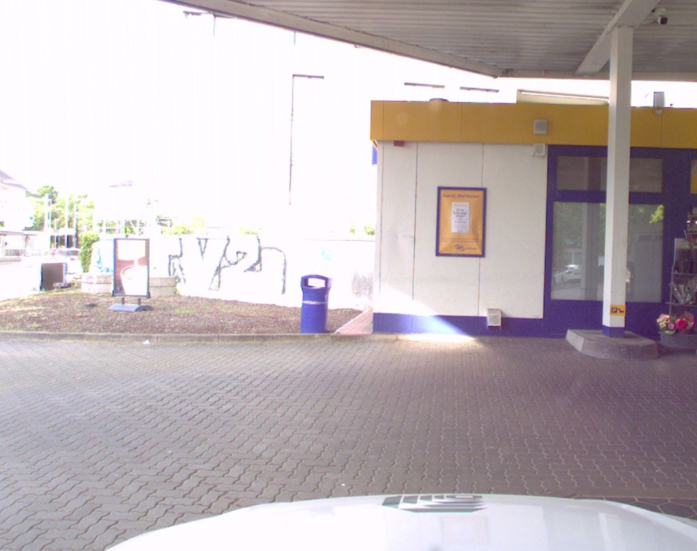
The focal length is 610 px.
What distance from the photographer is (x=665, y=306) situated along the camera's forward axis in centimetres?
865

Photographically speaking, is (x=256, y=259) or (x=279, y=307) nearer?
(x=279, y=307)

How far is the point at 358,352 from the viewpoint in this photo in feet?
27.5

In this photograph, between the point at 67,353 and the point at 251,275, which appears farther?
the point at 251,275

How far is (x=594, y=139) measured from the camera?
8.72m

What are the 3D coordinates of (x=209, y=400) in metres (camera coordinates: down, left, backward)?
(1.23, 1.36, -6.43)

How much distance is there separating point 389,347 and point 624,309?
3.40 m

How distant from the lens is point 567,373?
22.3 feet

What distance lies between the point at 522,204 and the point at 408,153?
6.28ft

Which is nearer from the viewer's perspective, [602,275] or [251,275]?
[602,275]

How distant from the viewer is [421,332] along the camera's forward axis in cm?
935

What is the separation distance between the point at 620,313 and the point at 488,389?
2.79 metres

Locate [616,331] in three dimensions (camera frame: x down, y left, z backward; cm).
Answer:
(75, -369, -798)

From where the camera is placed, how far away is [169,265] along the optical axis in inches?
787

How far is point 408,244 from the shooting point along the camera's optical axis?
367 inches

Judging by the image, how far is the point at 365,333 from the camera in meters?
9.43

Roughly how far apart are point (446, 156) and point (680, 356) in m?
4.36

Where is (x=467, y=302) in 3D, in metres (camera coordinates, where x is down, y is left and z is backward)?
(0.40, -1.86, -9.23)

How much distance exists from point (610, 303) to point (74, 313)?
10634mm

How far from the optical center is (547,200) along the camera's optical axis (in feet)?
29.6

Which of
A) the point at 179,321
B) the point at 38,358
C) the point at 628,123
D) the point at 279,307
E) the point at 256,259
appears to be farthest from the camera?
the point at 256,259

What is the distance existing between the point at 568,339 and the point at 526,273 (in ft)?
3.76

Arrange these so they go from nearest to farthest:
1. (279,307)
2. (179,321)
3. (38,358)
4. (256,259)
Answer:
(38,358) < (179,321) < (279,307) < (256,259)
